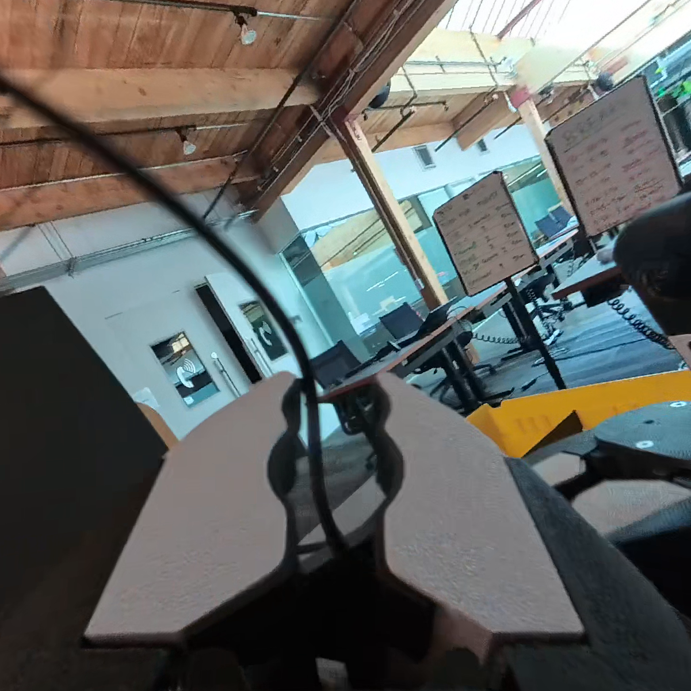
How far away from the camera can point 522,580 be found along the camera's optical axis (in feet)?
0.21

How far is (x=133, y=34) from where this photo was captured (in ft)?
11.44

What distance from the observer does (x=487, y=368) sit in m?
4.49

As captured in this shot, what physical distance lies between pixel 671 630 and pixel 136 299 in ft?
18.22

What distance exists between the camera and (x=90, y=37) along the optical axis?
330.9 cm

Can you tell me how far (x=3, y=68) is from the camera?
3119 millimetres

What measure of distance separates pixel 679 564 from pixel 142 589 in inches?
5.81

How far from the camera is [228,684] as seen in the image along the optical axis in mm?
50

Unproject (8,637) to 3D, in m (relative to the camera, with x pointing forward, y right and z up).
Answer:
(0.056, -0.045, -0.040)

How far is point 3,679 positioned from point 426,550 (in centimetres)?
5.9

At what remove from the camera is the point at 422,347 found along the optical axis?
306.1 cm

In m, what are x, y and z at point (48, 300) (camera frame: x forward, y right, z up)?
(0.706, -0.444, 0.055)

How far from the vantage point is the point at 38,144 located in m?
3.83

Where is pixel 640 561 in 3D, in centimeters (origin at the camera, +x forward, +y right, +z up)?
(12.8, 8.7, -6.5)

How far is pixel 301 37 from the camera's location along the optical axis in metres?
4.55
